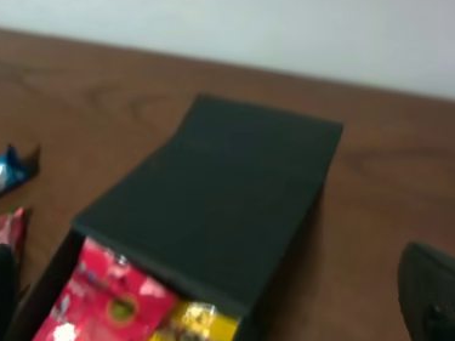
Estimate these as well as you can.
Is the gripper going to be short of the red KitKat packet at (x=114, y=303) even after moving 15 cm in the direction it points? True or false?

True.

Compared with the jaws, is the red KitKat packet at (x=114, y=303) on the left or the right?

Left.

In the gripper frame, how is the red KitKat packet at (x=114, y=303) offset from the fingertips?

Left: 8.1 cm; down: 22.3 cm; forward: 18.9 cm.

